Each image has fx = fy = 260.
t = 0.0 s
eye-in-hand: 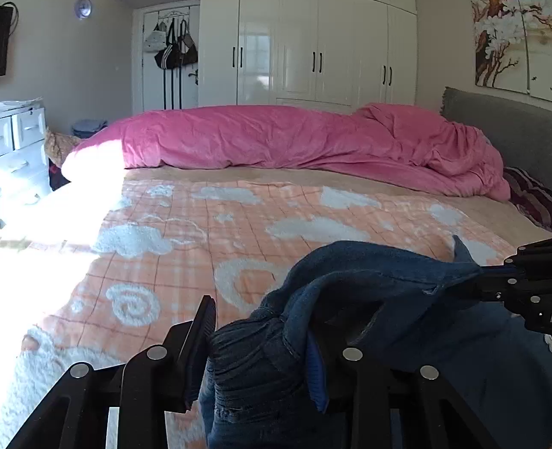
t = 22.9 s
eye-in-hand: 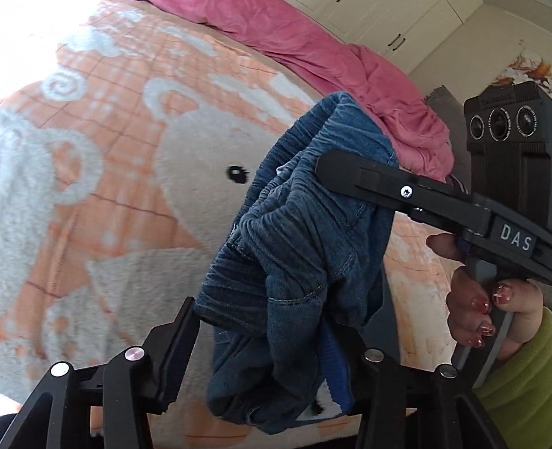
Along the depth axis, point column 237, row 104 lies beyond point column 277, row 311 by 0.28 meters.
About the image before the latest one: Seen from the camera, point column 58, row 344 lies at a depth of 0.18 meters.
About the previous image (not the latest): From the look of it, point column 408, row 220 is 0.53 meters from the camera.
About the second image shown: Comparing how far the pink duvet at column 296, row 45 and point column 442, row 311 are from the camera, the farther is the pink duvet at column 296, row 45.
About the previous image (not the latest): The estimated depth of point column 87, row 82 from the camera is 1.72 meters.
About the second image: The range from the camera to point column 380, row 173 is 0.10 meters.
